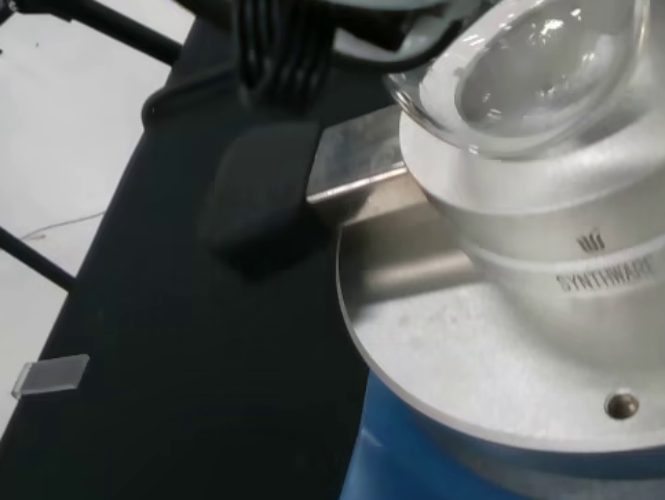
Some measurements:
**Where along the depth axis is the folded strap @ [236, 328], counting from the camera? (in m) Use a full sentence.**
I can't tell, because I don't see any folded strap.

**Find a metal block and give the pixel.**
[618, 193]

